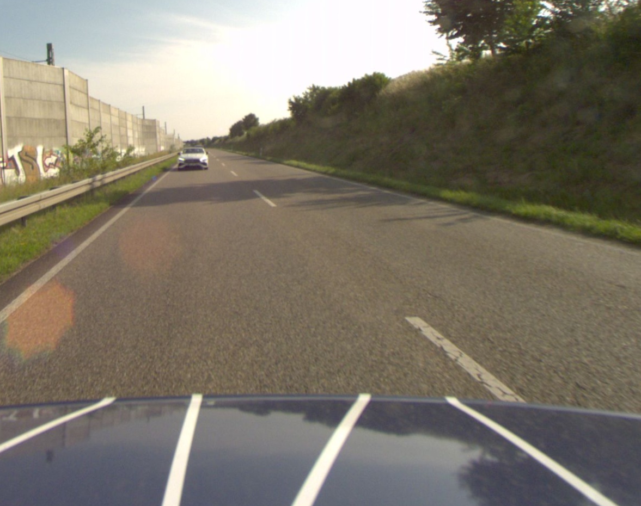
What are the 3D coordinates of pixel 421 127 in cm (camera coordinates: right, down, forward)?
(496, -661, 2702)

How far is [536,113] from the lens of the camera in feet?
63.4

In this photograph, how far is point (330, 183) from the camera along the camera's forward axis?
19536 mm

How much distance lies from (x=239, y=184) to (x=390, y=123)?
15148 millimetres

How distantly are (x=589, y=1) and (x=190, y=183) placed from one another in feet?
56.0

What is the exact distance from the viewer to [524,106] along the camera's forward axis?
2071 cm

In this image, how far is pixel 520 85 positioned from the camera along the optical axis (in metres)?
22.7

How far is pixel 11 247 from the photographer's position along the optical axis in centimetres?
724

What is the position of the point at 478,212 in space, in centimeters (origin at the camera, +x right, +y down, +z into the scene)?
(310, -93, 1148)

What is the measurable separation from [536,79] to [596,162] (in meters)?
8.81

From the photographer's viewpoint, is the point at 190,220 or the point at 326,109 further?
the point at 326,109

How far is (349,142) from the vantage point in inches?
1384

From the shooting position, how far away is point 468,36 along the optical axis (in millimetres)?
26205

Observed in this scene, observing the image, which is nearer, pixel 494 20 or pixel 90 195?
pixel 90 195

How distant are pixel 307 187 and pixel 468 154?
6.08 metres

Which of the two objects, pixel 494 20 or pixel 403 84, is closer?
pixel 494 20

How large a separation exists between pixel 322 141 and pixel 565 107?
27112 millimetres

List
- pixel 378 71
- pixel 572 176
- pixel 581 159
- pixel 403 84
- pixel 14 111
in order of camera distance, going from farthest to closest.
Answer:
pixel 378 71, pixel 403 84, pixel 14 111, pixel 581 159, pixel 572 176

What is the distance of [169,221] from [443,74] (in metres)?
26.8

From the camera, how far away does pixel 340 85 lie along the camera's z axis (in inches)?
2152

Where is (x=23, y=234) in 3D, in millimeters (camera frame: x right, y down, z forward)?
(-5497, -229, 8352)

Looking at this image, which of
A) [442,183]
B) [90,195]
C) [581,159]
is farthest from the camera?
[442,183]

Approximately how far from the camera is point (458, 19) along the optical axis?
26030 millimetres
